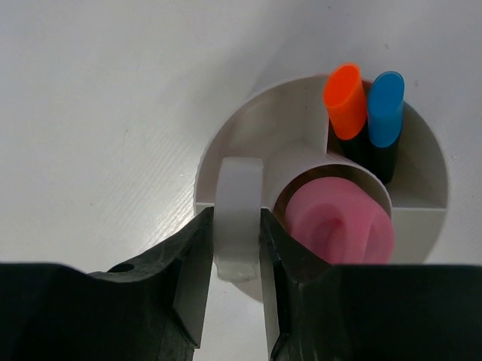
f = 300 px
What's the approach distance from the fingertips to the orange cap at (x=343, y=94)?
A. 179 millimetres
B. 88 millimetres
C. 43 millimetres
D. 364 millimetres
C
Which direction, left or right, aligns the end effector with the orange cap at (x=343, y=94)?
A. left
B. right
B
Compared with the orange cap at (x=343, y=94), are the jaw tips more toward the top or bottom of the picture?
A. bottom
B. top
A
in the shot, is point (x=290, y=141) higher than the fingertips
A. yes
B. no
A
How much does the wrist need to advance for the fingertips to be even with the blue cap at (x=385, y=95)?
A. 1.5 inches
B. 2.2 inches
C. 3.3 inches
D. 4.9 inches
A
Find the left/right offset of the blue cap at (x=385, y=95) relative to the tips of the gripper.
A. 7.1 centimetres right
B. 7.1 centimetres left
A
